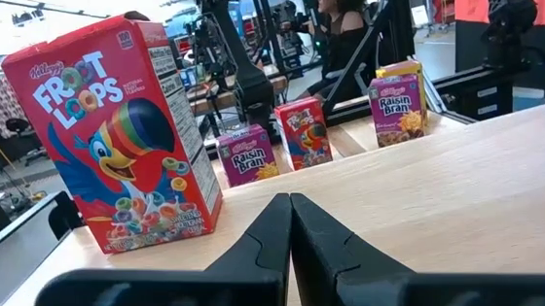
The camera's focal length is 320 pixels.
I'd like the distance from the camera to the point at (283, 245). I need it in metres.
0.068

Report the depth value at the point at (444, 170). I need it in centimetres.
17.2

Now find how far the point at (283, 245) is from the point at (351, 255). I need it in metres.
0.014

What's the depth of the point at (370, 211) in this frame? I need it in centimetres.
15.6

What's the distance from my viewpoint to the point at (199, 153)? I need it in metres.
0.187

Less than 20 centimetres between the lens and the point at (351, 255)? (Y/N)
Y

